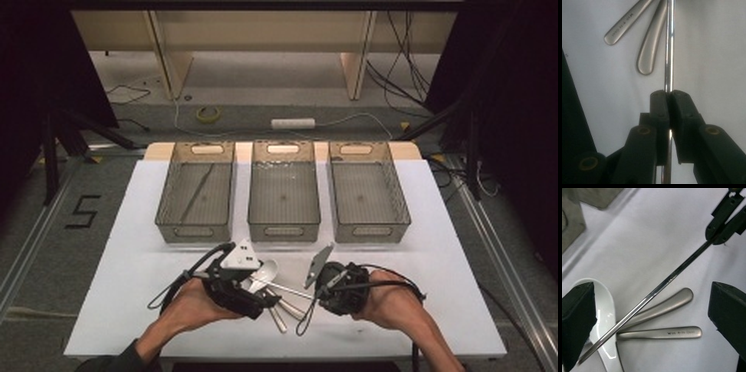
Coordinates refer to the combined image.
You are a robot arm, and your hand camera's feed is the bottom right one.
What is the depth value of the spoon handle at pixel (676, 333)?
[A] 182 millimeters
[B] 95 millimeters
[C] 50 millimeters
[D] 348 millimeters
A
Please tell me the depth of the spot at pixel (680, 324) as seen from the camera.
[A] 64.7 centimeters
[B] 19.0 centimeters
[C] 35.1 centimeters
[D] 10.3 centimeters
B
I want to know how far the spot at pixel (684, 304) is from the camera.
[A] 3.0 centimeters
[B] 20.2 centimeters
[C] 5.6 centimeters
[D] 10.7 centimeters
B
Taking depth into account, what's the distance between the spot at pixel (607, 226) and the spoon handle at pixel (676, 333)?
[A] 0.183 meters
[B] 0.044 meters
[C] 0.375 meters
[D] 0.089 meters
A
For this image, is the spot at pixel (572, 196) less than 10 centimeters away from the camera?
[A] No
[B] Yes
A
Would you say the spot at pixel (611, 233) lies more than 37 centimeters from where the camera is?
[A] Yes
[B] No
B
